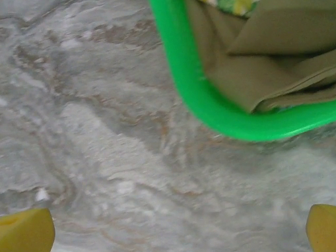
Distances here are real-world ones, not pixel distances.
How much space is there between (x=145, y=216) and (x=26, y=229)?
0.741 feet

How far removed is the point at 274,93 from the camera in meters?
0.163

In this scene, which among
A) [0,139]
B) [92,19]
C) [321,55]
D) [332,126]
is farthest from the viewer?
[0,139]

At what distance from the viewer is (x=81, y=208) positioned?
331 mm

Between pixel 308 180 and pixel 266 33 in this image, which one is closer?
pixel 266 33

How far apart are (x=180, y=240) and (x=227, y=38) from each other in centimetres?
21.1

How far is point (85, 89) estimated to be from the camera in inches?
14.15

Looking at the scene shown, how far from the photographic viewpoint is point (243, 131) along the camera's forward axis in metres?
0.175

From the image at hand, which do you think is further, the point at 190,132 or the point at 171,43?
the point at 190,132

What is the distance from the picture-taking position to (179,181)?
0.286m

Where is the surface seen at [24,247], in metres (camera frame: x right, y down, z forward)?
(-0.044, 0.038, 0.081)

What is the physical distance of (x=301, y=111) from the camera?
162mm

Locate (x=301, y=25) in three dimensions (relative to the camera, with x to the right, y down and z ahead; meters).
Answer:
(0.099, -0.074, 0.185)

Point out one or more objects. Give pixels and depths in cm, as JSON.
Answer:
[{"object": "green basket", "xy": [183, 75], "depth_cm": 19.9}, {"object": "olive-khaki skirt", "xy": [296, 49], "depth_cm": 20.0}]

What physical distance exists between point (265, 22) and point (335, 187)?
0.524 ft

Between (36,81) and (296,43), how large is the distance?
36.5cm

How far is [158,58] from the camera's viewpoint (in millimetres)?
322

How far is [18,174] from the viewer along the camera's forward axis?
0.382m
